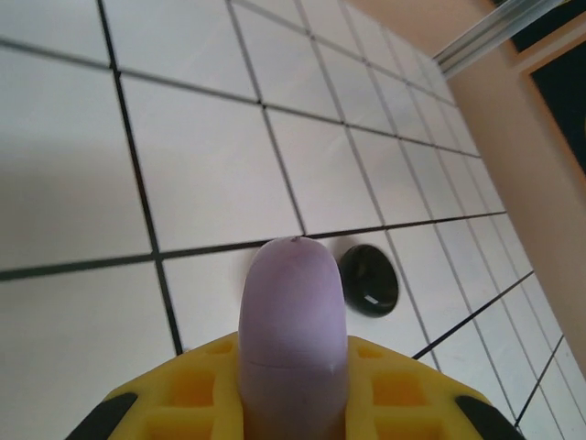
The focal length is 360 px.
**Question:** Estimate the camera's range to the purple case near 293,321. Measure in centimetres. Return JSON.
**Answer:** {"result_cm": 6.0}

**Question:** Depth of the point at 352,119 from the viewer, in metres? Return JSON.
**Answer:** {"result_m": 0.342}

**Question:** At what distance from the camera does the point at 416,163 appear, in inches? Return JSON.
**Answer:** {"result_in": 15.9}

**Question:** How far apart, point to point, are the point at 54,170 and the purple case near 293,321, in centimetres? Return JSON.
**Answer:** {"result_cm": 13.4}

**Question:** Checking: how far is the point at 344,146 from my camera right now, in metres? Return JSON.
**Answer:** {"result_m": 0.312}

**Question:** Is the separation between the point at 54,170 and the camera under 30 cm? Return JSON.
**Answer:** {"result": true}

